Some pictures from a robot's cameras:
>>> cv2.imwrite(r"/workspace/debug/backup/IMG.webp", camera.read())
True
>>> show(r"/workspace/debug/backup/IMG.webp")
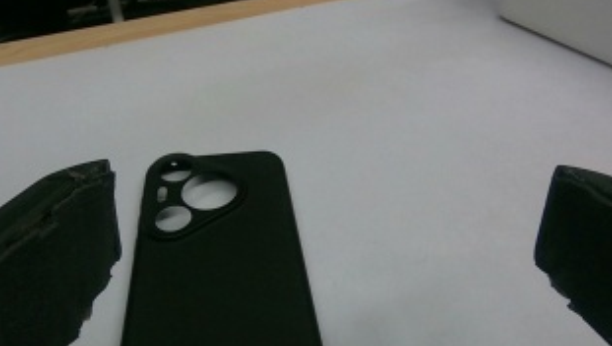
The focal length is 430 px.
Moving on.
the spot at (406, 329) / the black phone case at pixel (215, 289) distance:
0.082 m
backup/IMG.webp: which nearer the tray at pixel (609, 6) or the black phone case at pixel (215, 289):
The black phone case
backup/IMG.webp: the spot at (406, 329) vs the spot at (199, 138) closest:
The spot at (406, 329)
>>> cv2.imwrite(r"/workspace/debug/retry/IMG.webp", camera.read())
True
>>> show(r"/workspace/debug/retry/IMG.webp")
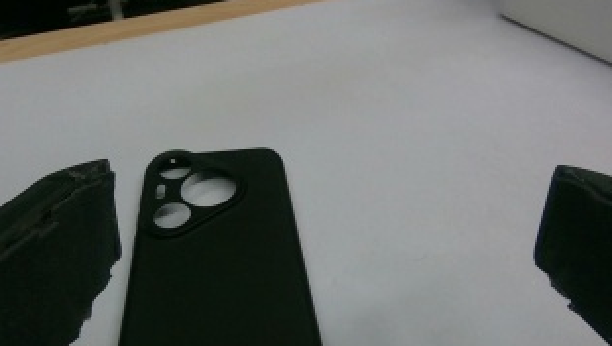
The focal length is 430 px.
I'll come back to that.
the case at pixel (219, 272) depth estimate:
0.186 m
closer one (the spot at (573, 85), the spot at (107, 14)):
The spot at (573, 85)
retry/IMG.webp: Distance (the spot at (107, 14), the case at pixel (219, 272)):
1.900 m
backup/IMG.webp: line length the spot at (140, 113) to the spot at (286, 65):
0.124 m
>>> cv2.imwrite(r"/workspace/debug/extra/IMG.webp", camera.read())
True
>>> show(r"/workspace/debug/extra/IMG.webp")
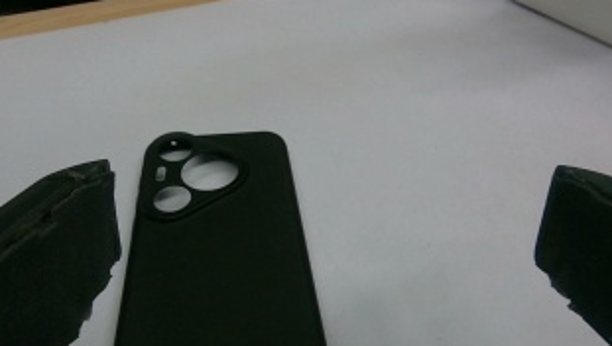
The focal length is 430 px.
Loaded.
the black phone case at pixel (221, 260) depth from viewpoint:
0.181 m
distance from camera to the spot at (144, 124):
0.258 m
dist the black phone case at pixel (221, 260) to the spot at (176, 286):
0.021 m
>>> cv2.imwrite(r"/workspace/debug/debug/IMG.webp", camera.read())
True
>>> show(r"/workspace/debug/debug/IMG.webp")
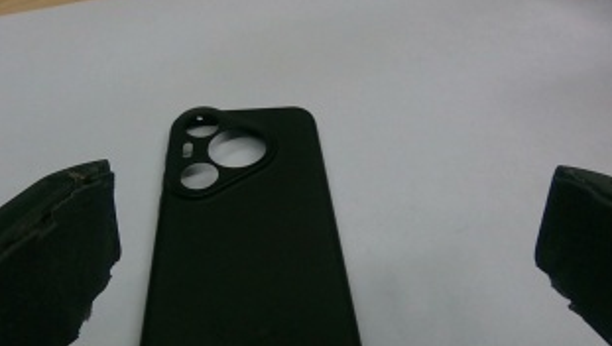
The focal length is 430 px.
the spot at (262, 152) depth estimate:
0.221 m
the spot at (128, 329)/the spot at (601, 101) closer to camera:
The spot at (128, 329)
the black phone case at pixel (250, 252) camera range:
0.174 m
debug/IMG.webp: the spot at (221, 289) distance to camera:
0.162 m
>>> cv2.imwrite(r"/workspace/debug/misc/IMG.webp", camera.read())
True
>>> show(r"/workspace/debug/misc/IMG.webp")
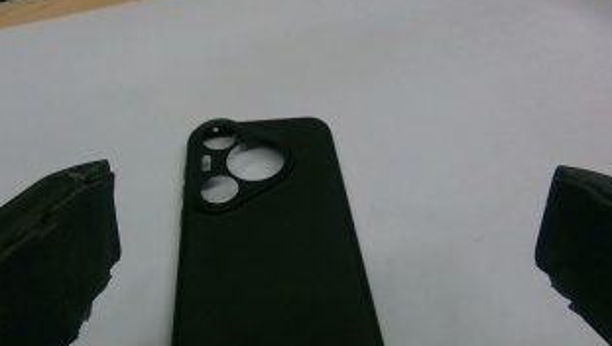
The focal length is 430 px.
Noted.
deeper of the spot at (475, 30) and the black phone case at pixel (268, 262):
The spot at (475, 30)
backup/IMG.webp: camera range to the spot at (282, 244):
0.202 m
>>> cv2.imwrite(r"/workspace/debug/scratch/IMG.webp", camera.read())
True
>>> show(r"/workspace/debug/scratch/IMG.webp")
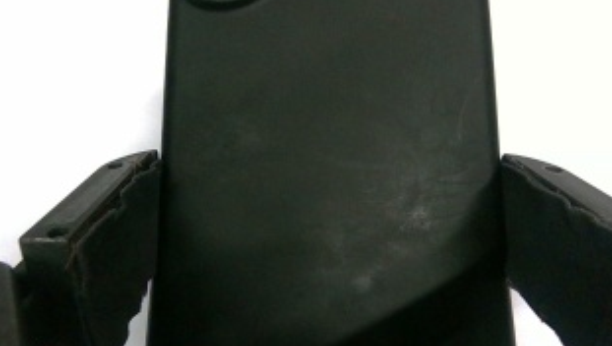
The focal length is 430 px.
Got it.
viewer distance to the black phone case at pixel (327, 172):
0.091 m
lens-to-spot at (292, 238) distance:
0.089 m
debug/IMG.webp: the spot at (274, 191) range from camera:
0.196 m
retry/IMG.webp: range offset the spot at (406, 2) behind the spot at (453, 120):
0.165 m
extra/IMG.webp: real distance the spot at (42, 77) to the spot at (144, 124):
0.097 m
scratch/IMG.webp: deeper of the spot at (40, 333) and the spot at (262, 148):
The spot at (262, 148)
